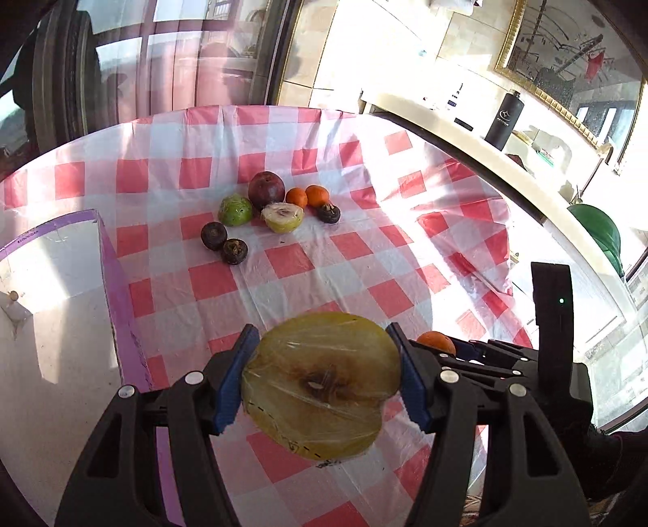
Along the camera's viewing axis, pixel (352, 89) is five hundred sixty-six millimetres out.
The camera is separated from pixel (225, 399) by seventy-five millimetres.
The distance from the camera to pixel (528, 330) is three hundred eighty millimetres.
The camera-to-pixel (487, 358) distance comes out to one hundred eighty-seven millimetres.
